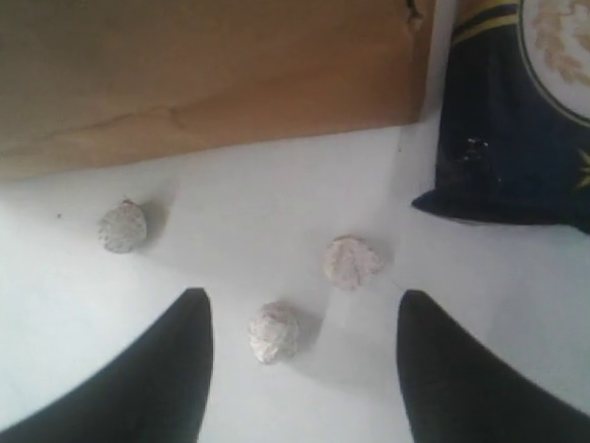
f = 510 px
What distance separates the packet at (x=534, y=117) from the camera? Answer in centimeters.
Maybe 15 cm.
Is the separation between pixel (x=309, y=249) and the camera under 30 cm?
Yes
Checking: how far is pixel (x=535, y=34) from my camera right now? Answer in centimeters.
It's roughly 15 cm from the lens.
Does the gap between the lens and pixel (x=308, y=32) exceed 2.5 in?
Yes
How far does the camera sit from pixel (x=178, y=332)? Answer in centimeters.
Estimated at 10 cm.
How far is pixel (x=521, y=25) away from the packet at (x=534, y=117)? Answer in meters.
I'd say 0.03 m.
